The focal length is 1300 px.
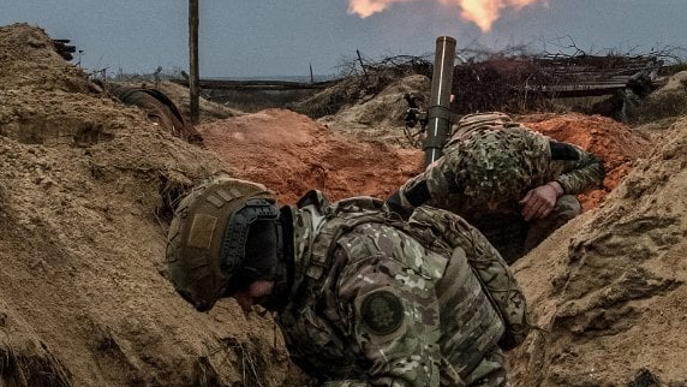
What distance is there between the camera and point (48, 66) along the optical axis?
31.9 feet

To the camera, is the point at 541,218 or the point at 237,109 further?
the point at 237,109

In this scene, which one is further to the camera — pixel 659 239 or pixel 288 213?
pixel 659 239

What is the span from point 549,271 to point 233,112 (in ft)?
36.7

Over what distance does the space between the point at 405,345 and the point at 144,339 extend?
2662mm

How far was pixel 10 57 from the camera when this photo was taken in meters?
9.81

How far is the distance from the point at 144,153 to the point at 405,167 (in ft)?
17.8

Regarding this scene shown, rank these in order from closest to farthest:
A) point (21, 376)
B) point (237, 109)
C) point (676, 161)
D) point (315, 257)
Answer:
point (315, 257) → point (21, 376) → point (676, 161) → point (237, 109)

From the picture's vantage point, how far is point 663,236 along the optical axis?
6.87 m

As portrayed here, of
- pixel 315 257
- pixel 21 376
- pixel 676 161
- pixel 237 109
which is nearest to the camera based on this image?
pixel 315 257

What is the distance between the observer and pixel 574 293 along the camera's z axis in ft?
22.7

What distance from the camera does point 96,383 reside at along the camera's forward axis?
6.42m

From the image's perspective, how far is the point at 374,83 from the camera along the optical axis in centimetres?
2049

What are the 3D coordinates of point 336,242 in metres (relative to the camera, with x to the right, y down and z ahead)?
(-0.02, 0.18, 4.67)

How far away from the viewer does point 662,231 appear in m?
6.89

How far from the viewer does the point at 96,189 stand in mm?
7738

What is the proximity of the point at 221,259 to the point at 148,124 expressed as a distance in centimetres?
425

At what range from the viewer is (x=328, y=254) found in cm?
466

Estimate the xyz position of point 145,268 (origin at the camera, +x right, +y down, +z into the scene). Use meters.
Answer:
(-1.12, 0.42, 7.29)

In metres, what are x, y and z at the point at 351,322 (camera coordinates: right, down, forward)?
(0.03, 0.45, 4.55)

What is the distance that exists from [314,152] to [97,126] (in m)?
5.00

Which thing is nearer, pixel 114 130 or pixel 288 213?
pixel 288 213

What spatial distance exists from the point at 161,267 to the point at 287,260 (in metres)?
2.94
